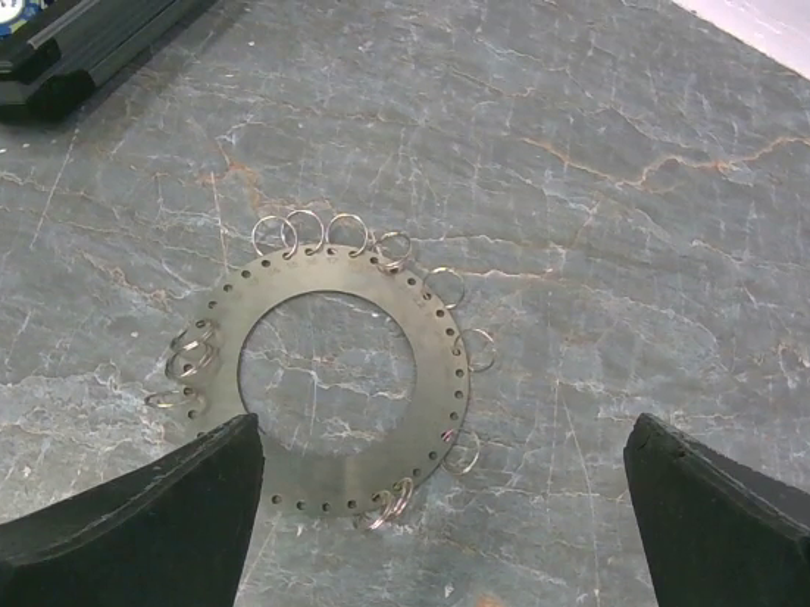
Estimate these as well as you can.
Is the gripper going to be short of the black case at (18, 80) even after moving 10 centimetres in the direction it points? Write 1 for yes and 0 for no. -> 1
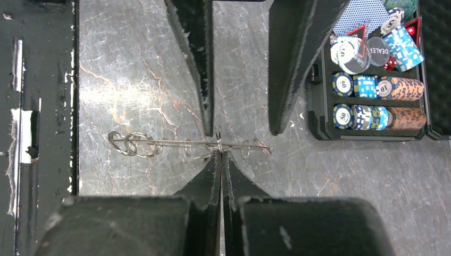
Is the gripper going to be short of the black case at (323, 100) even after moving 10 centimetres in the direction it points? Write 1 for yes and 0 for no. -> 1
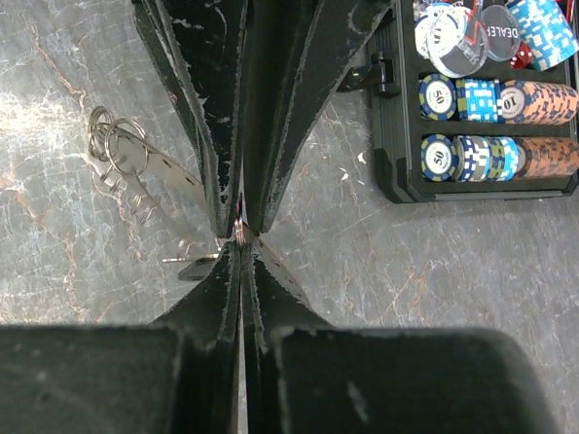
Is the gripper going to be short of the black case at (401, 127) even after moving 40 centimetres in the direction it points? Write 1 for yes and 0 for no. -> 0
